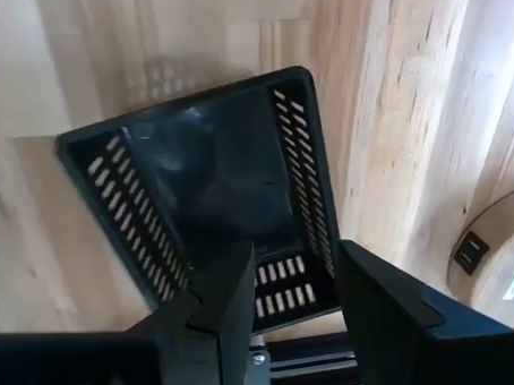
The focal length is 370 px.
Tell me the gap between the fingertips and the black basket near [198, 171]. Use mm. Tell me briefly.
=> The gap is 132 millimeters.
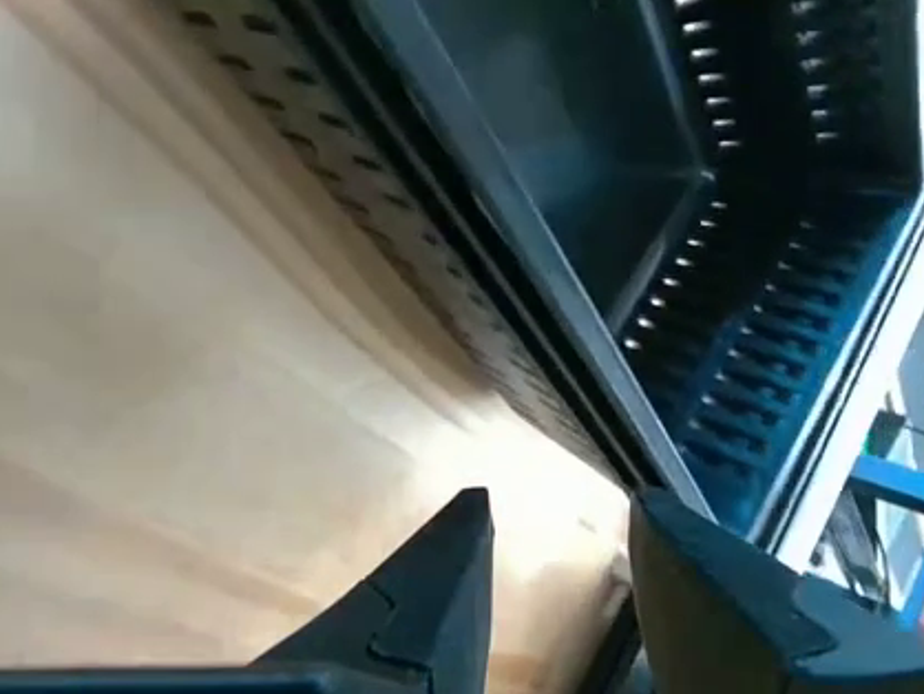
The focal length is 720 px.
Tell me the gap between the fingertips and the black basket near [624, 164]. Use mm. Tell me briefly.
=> The gap is 123 millimeters.
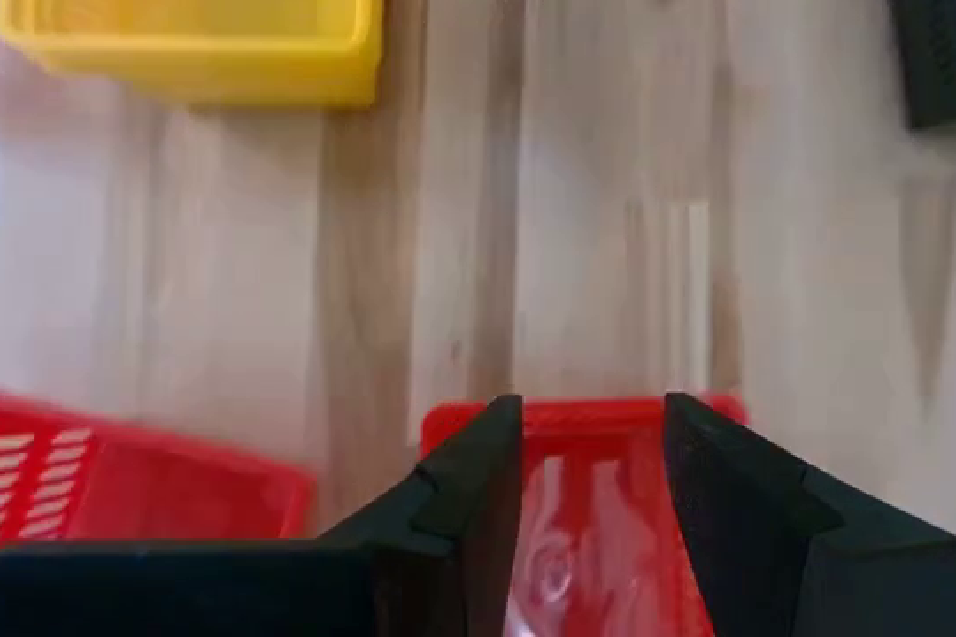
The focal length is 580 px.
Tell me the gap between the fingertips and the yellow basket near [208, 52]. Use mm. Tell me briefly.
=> The gap is 182 millimeters.
